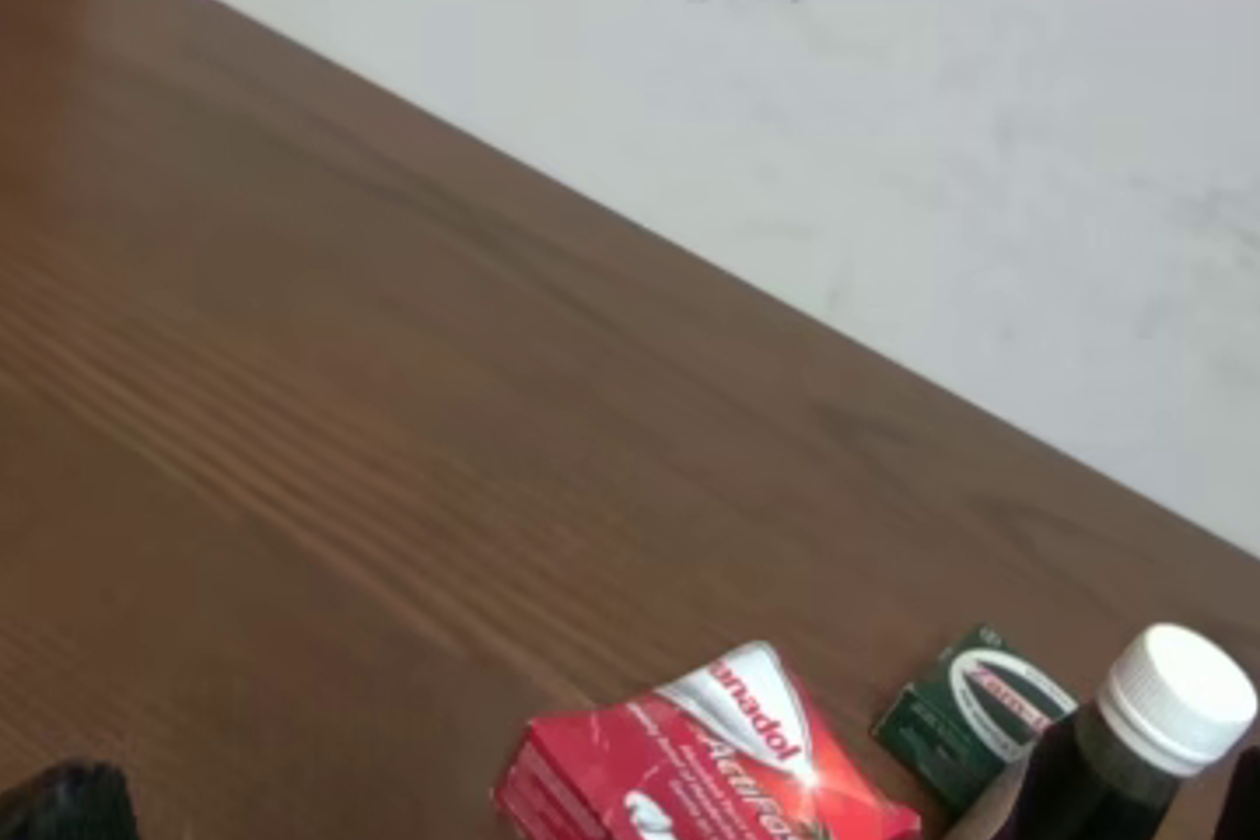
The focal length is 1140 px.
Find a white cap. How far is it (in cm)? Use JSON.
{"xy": [1177, 701], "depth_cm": 25.6}
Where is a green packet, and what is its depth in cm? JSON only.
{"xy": [967, 719], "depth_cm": 35.6}
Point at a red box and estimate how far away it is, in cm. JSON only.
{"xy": [687, 796], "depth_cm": 27.2}
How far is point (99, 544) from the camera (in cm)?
31.6
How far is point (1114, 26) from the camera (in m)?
0.524
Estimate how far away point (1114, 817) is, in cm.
26.7
